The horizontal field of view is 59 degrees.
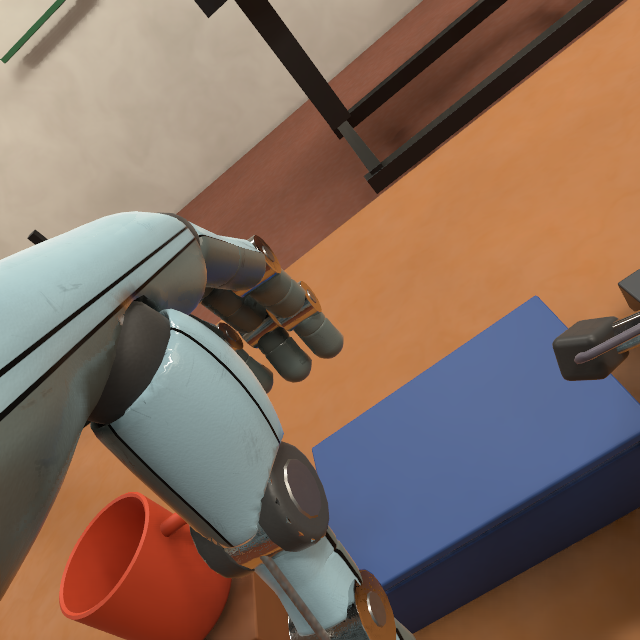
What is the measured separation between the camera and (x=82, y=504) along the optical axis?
2.704 feet

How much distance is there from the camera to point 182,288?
0.128 meters

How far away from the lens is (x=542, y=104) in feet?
2.384

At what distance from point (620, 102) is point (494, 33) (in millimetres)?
2895

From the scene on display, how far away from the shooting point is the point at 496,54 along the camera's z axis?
2933mm

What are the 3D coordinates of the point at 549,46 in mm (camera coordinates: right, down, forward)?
(894, -1066, 2200)

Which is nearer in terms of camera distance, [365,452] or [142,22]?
[365,452]

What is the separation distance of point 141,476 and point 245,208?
3.889 m

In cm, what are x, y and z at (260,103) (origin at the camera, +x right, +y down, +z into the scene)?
(-48.1, -175.2, 457.0)

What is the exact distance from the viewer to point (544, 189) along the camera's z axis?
616 millimetres

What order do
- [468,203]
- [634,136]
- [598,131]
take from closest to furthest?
1. [634,136]
2. [598,131]
3. [468,203]

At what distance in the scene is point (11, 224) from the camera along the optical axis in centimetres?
477.1

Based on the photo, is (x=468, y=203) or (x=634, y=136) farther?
(x=468, y=203)

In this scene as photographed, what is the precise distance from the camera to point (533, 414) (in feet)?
1.198

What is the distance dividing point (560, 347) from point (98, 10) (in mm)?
4740

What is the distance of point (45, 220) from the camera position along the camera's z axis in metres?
4.800

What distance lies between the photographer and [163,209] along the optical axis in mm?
4914

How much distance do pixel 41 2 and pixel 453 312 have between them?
455.8 centimetres

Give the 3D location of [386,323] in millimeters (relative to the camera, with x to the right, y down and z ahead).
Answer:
(76, 4, 642)

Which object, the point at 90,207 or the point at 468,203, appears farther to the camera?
the point at 90,207

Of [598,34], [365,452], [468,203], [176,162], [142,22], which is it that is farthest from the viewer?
[176,162]

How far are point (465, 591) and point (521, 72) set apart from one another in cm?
230.2

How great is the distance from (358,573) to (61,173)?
511.6 centimetres
